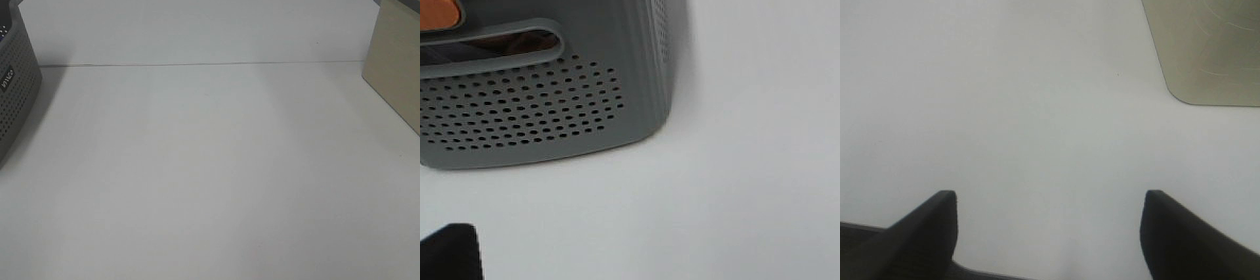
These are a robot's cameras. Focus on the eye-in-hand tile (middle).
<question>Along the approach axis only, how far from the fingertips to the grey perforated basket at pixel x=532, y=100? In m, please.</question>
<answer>0.262 m</answer>
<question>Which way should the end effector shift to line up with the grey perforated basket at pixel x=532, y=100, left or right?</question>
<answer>left</answer>
